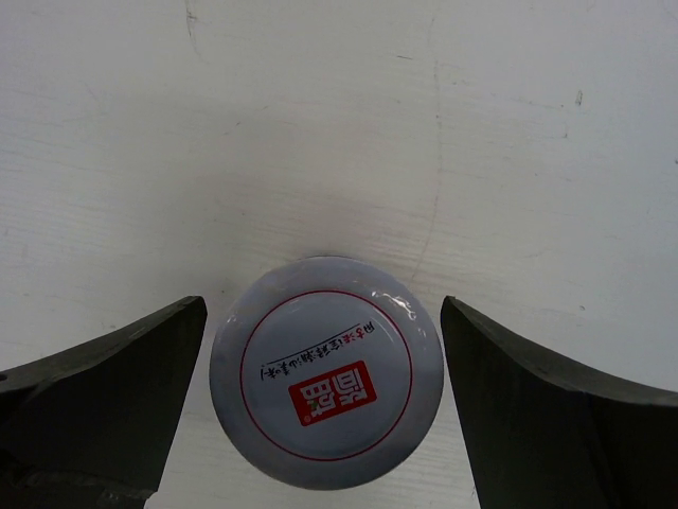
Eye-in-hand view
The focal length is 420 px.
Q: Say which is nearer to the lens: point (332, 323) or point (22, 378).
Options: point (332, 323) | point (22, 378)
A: point (22, 378)
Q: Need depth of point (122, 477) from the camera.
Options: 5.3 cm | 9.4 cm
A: 9.4 cm
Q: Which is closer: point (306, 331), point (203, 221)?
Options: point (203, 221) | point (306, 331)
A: point (306, 331)
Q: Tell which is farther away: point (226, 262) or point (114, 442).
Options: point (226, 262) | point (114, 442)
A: point (226, 262)
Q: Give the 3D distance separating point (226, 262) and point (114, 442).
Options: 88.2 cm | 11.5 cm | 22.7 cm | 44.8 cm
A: 11.5 cm
